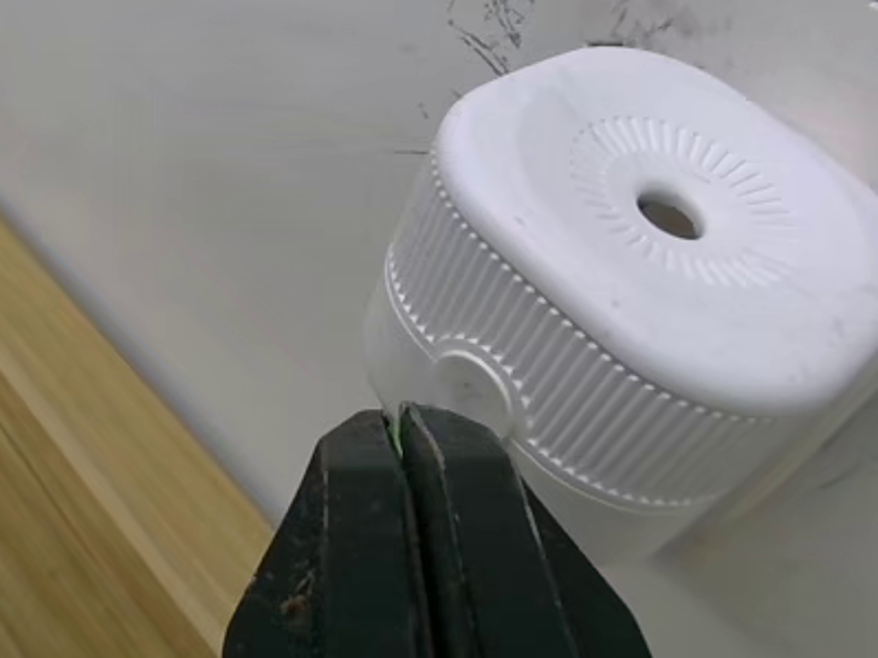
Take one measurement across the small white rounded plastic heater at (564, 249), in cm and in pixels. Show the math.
Physical span: about 5.0 cm
Opposite edges: (432, 154), (803, 423)
Span in pixels = sqrt((803 - 432)^2 + (423 - 154)^2) = 458 px
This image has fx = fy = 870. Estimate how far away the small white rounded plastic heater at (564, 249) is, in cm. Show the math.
Distance from the camera = focal length * physical span / span in pixels = 870 * 5.0 / 458 = 9.5 cm
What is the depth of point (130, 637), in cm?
32.1
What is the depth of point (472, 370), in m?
0.102
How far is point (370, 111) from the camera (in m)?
0.235
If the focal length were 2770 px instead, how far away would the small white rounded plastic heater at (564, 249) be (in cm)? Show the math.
Distance from the camera = focal length * physical span / span in pixels = 2770 * 5.0 / 458 = 30.2 cm
